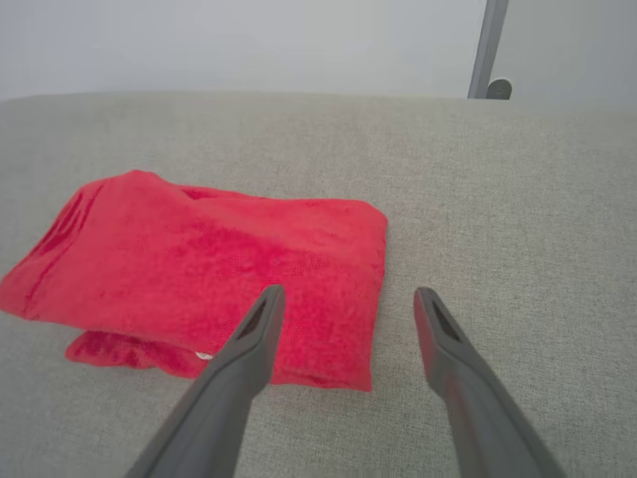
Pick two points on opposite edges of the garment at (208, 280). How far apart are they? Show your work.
Physical size ~ 23.3 cm
Opposite edges: (26, 256), (378, 303)
Apparent size = sqrt((378 - 26)**2 + (303 - 256)**2) = 355 px
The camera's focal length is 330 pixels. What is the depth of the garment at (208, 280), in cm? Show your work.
Distance = focal length * physical size / apparent size = 330 * 23.3 / 355 = 21.7 cm
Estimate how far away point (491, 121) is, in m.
0.35
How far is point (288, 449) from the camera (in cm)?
18.5
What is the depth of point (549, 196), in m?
0.27
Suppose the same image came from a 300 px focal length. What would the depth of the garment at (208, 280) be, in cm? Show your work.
Distance = focal length * physical size / apparent size = 300 * 23.3 / 355 = 19.7 cm
